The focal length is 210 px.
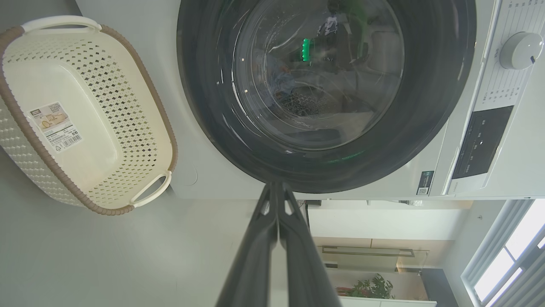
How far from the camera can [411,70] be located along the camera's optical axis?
1.021ft

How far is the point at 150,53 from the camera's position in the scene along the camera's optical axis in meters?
0.366

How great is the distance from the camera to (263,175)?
0.432m

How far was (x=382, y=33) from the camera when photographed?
0.314 metres

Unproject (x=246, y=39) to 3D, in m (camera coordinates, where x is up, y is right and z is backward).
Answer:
(0.211, -0.045, -0.349)

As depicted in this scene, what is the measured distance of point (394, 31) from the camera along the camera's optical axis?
0.992 feet

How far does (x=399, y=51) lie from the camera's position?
12.38 inches

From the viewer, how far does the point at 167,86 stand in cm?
39.6

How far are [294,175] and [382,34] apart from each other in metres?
0.285

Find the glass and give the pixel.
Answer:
(278,82)

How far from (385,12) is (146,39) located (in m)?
0.387

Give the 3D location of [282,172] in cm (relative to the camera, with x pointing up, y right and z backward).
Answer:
(-2.0, 2.0, -43.5)

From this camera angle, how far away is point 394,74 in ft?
1.106
